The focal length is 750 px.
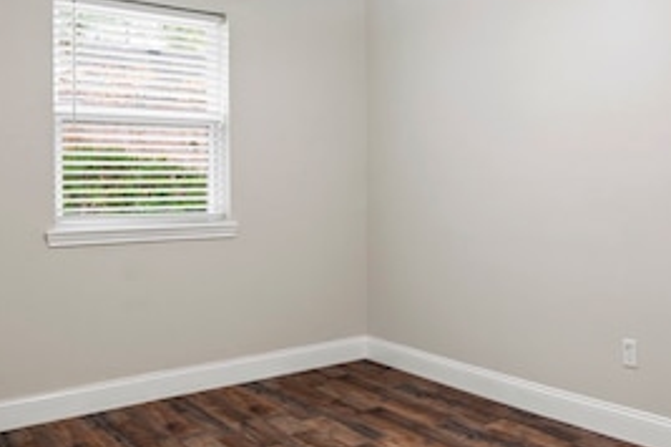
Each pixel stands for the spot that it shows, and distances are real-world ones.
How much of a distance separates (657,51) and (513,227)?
119 cm

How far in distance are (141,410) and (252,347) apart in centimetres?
75

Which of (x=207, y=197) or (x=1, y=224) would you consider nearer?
(x=1, y=224)

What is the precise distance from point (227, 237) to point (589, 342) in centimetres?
212

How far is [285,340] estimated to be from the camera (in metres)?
4.66

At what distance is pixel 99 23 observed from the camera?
4.02 m

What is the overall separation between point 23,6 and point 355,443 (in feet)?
8.62

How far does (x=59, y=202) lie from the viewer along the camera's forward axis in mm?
3960

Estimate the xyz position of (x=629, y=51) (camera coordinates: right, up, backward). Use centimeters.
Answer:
(133, 78, -319)

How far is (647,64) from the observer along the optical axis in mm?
3123

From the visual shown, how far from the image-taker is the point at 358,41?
4.85 meters

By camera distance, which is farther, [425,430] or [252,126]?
[252,126]

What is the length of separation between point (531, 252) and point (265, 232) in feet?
5.37

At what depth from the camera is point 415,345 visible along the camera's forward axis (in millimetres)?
4579

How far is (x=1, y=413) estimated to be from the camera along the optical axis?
12.5ft

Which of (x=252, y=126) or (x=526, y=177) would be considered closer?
(x=526, y=177)

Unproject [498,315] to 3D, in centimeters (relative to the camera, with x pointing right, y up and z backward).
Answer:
(89, -49, -398)

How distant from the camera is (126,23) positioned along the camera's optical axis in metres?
4.11

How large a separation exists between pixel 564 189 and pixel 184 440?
2.12 metres

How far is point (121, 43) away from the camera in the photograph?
13.4ft

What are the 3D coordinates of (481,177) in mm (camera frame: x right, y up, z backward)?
(815, 262, -4046)
